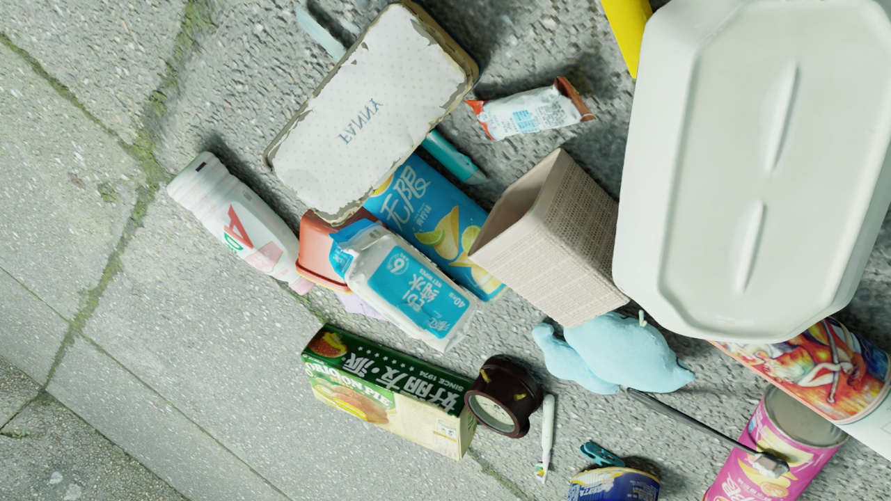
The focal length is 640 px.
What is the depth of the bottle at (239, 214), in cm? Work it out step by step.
Edges: (185, 168), (312, 287)
Real size ≈ 20.4 cm
Apparent size = √((312 - 185)² + (287 - 168)²) = 174 px
Distance = focal length × real size / apparent size = 640 × 20.4 / 174 = 75.0 cm
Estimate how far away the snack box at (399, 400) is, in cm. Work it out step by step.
Edges: (302, 351), (476, 425)
Real size ≈ 25.8 cm
Apparent size = √((476 - 302)² + (425 - 351)²) = 189 px
Distance = focal length × real size / apparent size = 640 × 25.8 / 189 = 87.4 cm
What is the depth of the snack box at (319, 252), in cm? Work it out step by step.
Edges: (351, 217), (350, 293)
Real size ≈ 7.8 cm
Apparent size = √((351 - 350)² + (293 - 217)²) = 76 px
Distance = focal length × real size / apparent size = 640 × 7.8 / 76 = 65.7 cm
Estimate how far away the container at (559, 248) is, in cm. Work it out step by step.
Edges: (506, 188), (623, 305)
Real size ≈ 13.5 cm
Apparent size = √((623 - 506)² + (305 - 188)²) = 165 px
Distance = focal length × real size / apparent size = 640 × 13.5 / 165 = 52.4 cm
